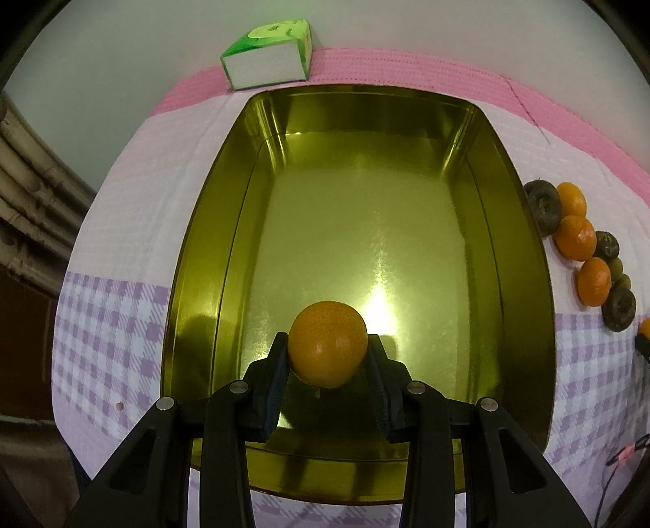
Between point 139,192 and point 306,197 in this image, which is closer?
point 306,197

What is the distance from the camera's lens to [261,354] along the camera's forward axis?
0.130 meters

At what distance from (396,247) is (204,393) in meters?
0.139

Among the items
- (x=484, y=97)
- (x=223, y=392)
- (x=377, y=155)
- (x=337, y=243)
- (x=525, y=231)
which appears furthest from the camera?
(x=484, y=97)

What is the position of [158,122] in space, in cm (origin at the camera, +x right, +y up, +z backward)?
(-23.2, 21.2, -23.9)

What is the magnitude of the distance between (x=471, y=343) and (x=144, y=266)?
0.758ft

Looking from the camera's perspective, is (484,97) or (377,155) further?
(484,97)

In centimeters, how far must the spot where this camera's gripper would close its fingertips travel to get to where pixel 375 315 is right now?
3.0

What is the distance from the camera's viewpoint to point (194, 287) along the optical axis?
111mm

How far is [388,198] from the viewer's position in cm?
15.8

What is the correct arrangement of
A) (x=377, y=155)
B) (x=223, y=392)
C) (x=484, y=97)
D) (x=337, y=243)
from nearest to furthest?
(x=223, y=392) → (x=337, y=243) → (x=377, y=155) → (x=484, y=97)

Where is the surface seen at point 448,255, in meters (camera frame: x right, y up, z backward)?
(0.076, 0.012, -0.141)

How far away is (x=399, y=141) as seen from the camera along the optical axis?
0.176m

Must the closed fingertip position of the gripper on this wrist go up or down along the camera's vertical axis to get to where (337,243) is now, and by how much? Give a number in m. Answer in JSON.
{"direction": "up", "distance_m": 0.054}

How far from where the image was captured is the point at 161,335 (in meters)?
0.138

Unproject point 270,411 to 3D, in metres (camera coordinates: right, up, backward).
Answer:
(-0.018, -0.045, -0.073)

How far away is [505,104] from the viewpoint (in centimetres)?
20.2

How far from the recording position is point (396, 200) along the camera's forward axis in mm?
157

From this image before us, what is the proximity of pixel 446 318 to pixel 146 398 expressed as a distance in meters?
0.201

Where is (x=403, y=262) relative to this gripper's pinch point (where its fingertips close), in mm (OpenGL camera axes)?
(46, 42, -11)

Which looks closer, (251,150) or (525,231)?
(525,231)

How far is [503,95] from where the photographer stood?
0.686 feet

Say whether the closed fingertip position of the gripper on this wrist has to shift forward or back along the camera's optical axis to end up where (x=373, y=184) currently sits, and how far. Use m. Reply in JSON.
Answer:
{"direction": "forward", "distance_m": 0.032}

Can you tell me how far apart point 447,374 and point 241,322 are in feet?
0.393

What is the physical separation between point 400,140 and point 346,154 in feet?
0.161

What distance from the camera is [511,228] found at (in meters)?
0.115

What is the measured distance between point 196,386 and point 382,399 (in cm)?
9.2
